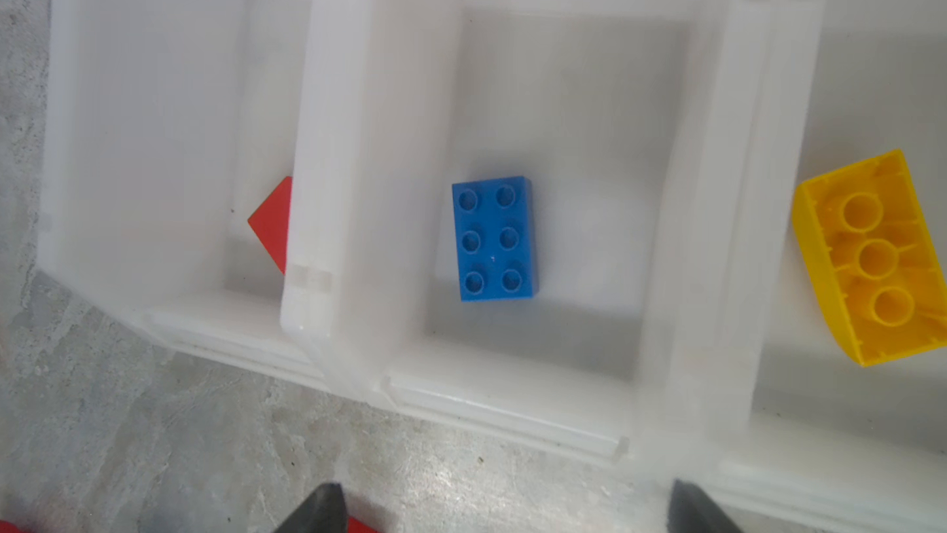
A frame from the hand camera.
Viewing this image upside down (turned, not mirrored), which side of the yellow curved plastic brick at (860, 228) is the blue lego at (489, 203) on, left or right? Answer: right
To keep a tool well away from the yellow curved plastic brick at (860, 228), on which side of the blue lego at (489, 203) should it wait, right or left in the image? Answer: left
